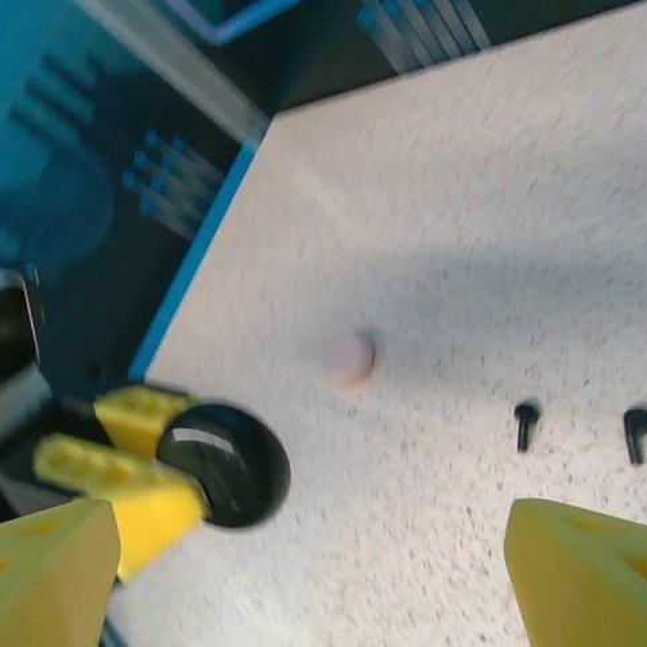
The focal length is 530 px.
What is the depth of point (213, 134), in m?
0.86
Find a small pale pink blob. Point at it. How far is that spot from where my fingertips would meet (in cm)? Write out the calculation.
Where the fingertips would meet: at (310, 524), depth ~ 9.3 cm
Small pale pink blob: at (349, 356), depth ~ 46.5 cm
Forward = object depth - fingertip depth = 46.5 - 9.3 = 37.2 cm
Right of the fingertips ~ 4.0 cm
Down from the fingertips ~ -1.0 cm
Distance = sqrt(forward**2 + right**2 + down**2) = sqrt(37.2**2 + 4.0**2 + (-1.0)**2) = 37.4 cm
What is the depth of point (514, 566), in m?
0.09
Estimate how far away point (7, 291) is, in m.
0.20
